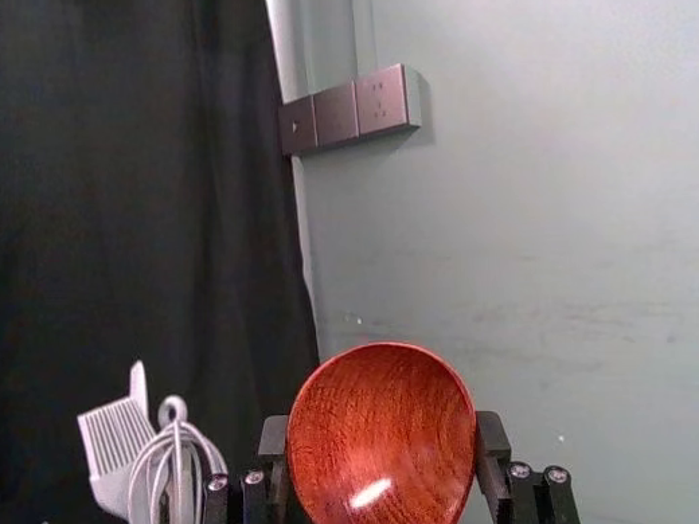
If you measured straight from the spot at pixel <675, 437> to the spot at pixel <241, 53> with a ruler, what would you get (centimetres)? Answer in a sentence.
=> As the crow flies, the spot at pixel <675, 437> to the spot at pixel <241, 53> is 82.7 centimetres.
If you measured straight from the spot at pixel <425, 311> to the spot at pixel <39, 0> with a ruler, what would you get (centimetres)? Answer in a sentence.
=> As the crow flies, the spot at pixel <425, 311> to the spot at pixel <39, 0> is 70.9 centimetres.
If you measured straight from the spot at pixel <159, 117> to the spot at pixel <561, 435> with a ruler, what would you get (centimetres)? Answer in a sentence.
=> As the crow flies, the spot at pixel <159, 117> to the spot at pixel <561, 435> is 73.8 centimetres.
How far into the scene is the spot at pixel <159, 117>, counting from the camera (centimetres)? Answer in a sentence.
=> The spot at pixel <159, 117> sits 81.7 centimetres from the camera.
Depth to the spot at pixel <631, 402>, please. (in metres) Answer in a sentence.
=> From the lens, the spot at pixel <631, 402> is about 0.629 metres away.
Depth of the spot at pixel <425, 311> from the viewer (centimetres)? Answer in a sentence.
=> The estimated depth of the spot at pixel <425, 311> from the camera is 79.9 centimetres.
